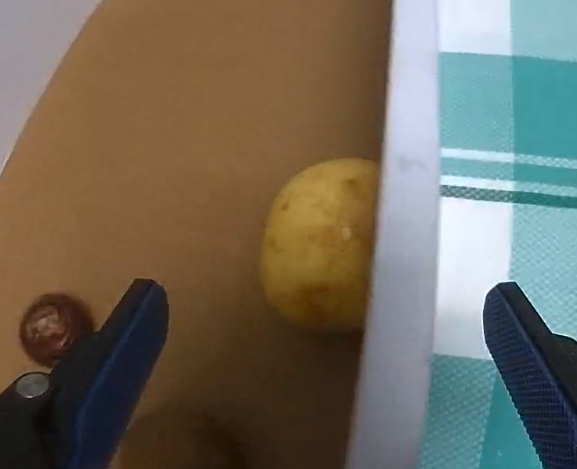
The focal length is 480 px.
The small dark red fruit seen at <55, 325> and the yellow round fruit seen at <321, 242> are 152 mm apart.
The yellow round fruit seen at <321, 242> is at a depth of 158 mm.
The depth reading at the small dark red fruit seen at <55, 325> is 224 mm.
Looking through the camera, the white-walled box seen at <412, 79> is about 136 mm away.
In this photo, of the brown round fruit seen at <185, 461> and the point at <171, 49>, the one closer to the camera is the brown round fruit seen at <185, 461>.
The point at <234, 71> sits 298 mm from the camera.
